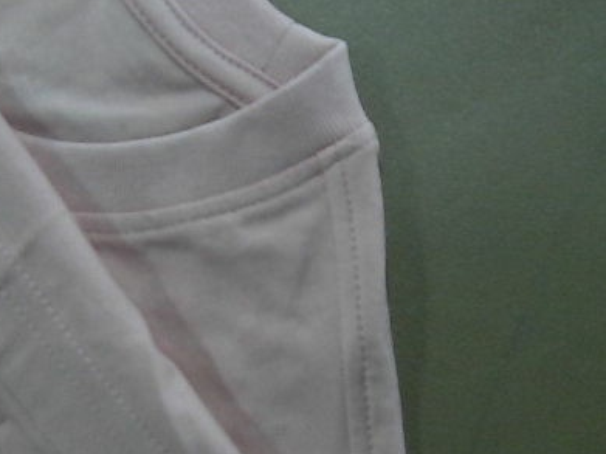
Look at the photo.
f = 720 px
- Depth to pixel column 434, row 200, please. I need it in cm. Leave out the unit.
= 15.6
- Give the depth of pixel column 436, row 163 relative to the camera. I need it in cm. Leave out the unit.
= 15.7
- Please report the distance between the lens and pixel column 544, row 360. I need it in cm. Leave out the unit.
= 15.2
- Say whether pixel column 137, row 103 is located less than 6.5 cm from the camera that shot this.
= no
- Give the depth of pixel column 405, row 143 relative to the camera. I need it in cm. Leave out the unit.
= 15.7
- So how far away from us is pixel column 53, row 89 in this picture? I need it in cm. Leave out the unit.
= 16.2
